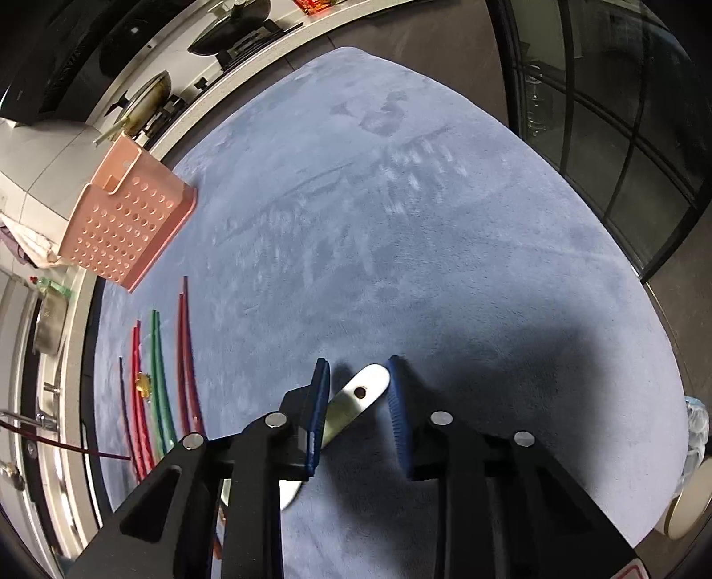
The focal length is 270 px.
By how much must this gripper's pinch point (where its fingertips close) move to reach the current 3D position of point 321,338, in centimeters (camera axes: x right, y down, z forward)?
(-2.1, -1.6, 1.7)

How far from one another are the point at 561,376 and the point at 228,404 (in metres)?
0.189

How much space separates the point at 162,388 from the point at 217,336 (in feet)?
0.308

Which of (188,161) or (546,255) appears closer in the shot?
(546,255)

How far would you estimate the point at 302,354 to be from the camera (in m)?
0.148

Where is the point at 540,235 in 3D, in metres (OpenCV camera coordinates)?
(0.091, -0.032, 0.113)

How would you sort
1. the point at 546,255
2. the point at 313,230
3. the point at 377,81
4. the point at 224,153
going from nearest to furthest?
the point at 546,255 < the point at 313,230 < the point at 377,81 < the point at 224,153

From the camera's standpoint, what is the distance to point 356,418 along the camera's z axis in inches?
4.84

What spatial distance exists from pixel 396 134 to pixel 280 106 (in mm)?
226

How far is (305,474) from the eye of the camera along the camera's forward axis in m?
0.065

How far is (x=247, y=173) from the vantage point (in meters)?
0.253

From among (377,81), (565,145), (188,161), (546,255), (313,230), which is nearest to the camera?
(546,255)

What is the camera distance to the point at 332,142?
0.681 ft

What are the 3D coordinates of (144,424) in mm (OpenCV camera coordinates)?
(-220, 128, 199)

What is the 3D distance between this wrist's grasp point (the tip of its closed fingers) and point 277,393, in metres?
0.052

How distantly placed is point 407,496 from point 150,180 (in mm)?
364

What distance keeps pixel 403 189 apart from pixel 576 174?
103.3 cm

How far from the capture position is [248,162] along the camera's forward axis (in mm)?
262

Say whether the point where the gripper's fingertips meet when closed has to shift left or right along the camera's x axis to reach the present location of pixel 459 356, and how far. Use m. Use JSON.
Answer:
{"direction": "right", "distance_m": 0.043}

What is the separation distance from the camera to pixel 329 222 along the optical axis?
17.4 centimetres

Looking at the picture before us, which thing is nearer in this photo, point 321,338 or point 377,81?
point 321,338

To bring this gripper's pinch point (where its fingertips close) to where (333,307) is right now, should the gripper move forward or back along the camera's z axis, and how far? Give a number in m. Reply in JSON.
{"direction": "forward", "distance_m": 0.020}

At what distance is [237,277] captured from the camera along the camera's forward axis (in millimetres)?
196

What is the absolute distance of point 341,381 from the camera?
0.435 ft

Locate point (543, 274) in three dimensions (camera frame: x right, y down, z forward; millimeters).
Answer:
(86, -12, 107)

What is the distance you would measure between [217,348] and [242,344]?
0.028 m

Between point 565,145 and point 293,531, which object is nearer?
point 293,531
